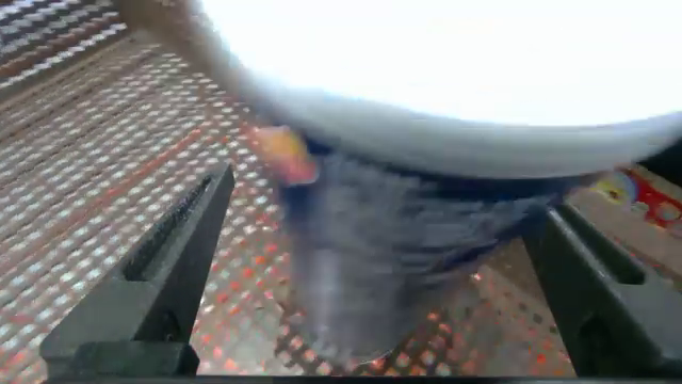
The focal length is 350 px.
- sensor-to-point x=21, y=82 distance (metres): 0.314
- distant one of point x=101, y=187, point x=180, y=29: point x=180, y=29
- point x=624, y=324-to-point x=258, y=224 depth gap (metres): 0.192
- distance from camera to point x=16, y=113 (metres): 0.305
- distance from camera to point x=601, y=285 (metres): 0.079
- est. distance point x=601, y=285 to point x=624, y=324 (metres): 0.009
